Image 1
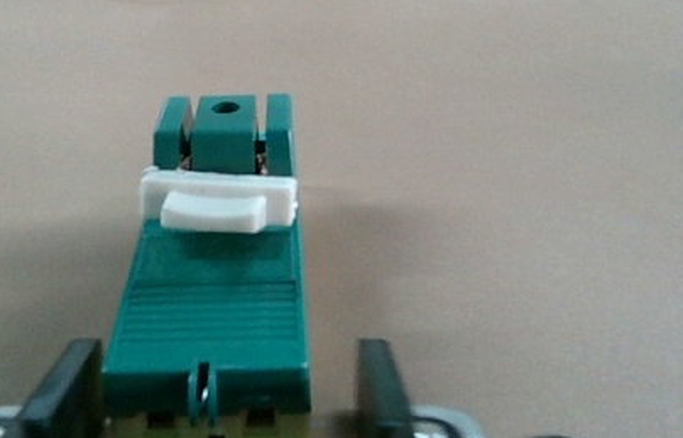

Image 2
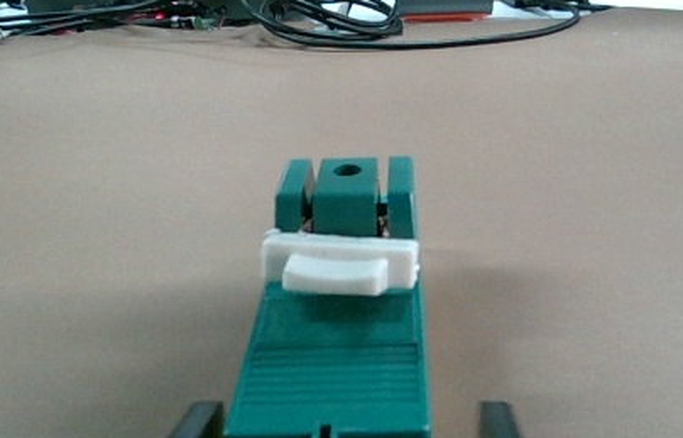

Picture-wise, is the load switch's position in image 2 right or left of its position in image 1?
right
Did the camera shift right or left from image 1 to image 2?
left
